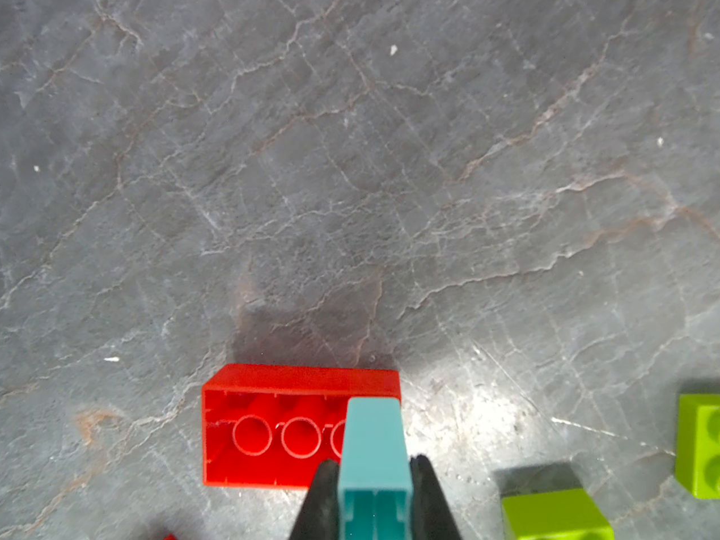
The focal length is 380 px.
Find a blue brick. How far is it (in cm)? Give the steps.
Location: (374, 472)
Opposite edges: (339, 496), (411, 496)
Span in the image = 411 - 339 = 72 px
Physical span ≈ 1.4 cm
Depth = focal length · physical span / span in the image = 380 · 1.4 / 72 = 7.4 cm
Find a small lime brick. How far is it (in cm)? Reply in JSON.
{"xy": [559, 536], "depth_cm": 12.6}
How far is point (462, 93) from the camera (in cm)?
13.3
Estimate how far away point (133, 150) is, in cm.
13.9
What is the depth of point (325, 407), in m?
0.124
